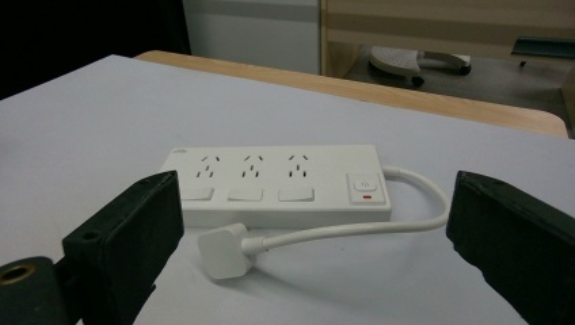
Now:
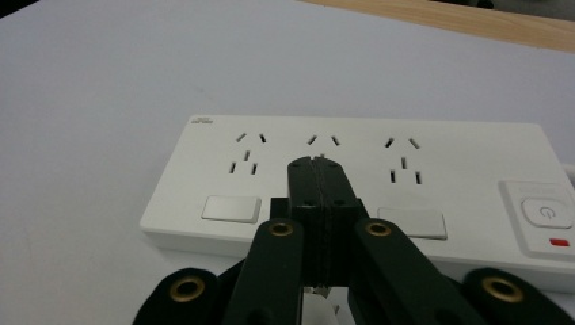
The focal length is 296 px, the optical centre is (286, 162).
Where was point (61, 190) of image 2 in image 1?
[80, 199]
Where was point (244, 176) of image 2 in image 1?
[205, 178]
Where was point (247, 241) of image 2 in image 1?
[204, 209]
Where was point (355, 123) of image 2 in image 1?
[274, 149]
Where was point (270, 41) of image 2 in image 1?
[229, 105]
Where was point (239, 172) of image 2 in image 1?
[202, 176]
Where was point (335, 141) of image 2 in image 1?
[260, 158]
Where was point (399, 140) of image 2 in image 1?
[297, 156]
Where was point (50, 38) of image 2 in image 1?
[65, 105]
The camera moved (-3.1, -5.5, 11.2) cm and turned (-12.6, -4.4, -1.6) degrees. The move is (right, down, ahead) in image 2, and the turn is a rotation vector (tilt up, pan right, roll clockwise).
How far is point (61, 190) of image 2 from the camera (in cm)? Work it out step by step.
Match in image 1: (80, 199)
Lens distortion: small
Corrected for the turn = (80, 199) rotated by (12.6, 4.4, 1.6) degrees = (112, 128)
Shift in y = 128 - 190 = -62 px
Pixels from centre = 128 - 162 = -34 px
Depth = (focal length · move down - pixels from centre · move ahead) / shift = (296 · (-5.5) - (-34) · 11.2) / (-62) = (-1628 - (-380.8)) / (-62) = -1247.2 / (-62) = 20.1 cm
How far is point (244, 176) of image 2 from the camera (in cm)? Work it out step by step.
Match in image 1: (205, 178)
Lens distortion: small
Corrected for the turn = (205, 178) rotated by (12.6, 4.4, 1.6) degrees = (229, 111)
Shift in y = 111 - 176 = -65 px
Pixels from centre = 111 - 162 = -51 px
Depth = (focal length · move down - pixels from centre · move ahead) / shift = (296 · (-5.5) - (-51) · 11.2) / (-65) = (-1628 - (-571.2)) / (-65) = -1056.8 / (-65) = 16.3 cm
